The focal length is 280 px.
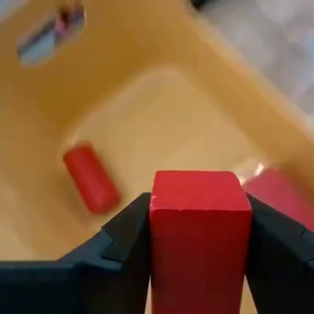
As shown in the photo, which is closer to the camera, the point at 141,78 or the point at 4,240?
the point at 4,240

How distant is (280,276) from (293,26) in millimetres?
266

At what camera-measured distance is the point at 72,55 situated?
0.734 ft

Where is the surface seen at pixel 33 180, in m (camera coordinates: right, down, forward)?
(-0.102, 0.020, 0.236)

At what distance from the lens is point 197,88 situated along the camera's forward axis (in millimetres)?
259

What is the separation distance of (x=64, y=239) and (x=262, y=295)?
17.7cm

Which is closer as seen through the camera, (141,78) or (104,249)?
(104,249)

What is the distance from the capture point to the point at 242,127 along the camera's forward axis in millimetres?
228

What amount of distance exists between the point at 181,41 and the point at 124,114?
87 millimetres

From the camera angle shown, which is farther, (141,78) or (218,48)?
(141,78)

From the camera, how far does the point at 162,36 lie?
0.775 ft

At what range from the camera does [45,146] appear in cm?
25.8

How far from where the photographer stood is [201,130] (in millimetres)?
248

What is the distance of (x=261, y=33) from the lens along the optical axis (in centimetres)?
26.8

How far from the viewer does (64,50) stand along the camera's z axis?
0.713 ft

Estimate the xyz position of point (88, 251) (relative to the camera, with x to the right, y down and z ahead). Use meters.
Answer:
(-0.015, 0.021, 0.063)

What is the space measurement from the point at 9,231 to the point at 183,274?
0.139 meters
